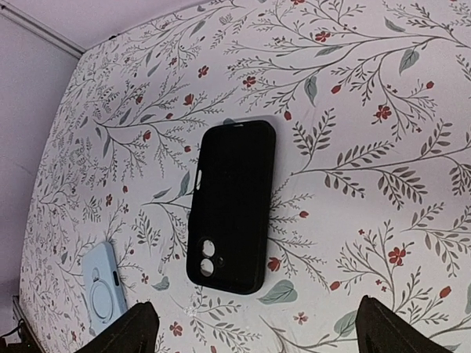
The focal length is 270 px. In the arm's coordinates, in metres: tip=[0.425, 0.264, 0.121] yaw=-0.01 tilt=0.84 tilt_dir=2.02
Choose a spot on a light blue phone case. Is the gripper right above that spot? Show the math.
Light blue phone case: at (106, 304)
Spot straight below the gripper: (320, 286)
Error right in the picture ≈ -0.256 m
Error up in the picture ≈ -0.041 m
Picture right, in the arm's axes = (cos(yaw), sin(yaw)) = (cos(-0.01), sin(-0.01)) = (1.000, -0.010)
Picture up, in the arm's axes = (-sin(yaw), cos(yaw)) = (0.010, 1.000)
Move = error right × picture right + error up × picture up = -0.256 × (1.000, -0.010) + (-0.041) × (0.010, 1.000) = (-0.256, -0.038) m
New position = tip + move = (0.425, 0.264) + (-0.256, -0.038) = (0.169, 0.226) m
Distance to move = √((-0.256)² + (-0.038)²) = 0.259 m
Lined up (within 0.02 m)? 0.259 ≥ 0.02, so no
